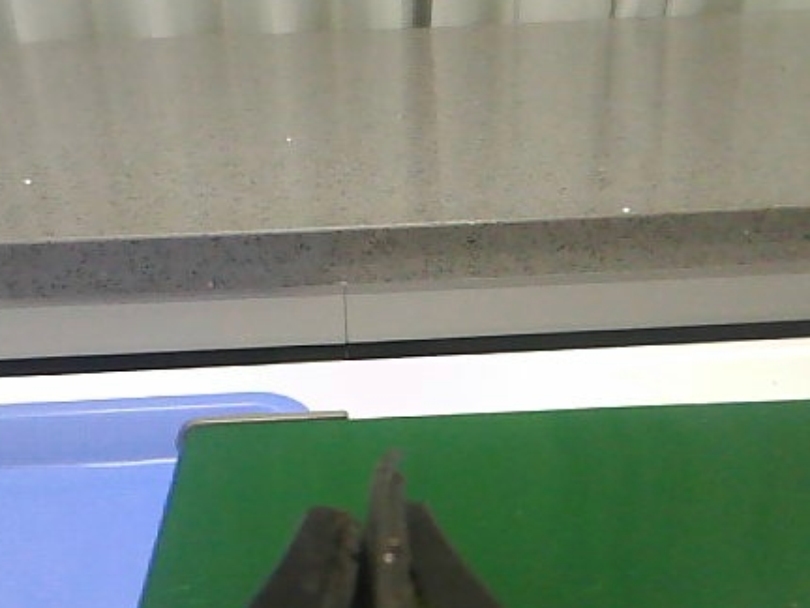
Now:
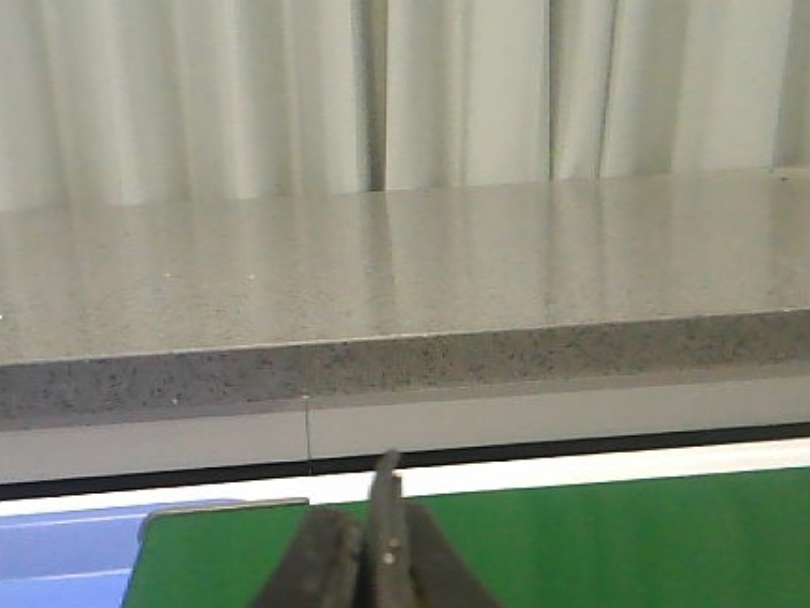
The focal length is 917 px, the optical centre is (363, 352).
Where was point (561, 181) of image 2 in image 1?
[624, 19]
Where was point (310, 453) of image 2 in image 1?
[348, 336]
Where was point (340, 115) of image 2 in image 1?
out of view
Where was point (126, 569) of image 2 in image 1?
[164, 459]
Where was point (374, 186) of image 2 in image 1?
[419, 20]
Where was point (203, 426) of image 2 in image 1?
[239, 309]
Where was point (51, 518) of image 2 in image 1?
[89, 407]
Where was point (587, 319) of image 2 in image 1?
[646, 208]
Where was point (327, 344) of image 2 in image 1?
[367, 229]
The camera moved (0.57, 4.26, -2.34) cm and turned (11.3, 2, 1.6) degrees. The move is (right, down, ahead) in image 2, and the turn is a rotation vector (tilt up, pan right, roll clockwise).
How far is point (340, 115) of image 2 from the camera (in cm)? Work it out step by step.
Match in image 1: out of view, so can't triangulate
Depth by eye ≈ 112.1 cm
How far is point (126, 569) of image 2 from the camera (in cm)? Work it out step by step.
Match in image 1: (164, 459)
Lens distortion: small
Corrected for the turn = (164, 459) rotated by (-11.3, -2, -1.6) degrees = (126, 657)
Shift in y = 657 − 569 = 88 px
Pixels from centre = 657 − 352 = 305 px
Depth = (focal length × move down − pixels from centre × move ahead) ÷ shift = (917 × 4.26 − 305 × (-2.34)) ÷ 88 = (3906.42 − (-713.7)) ÷ 88 = 4620.12 ÷ 88 = 52.5 cm
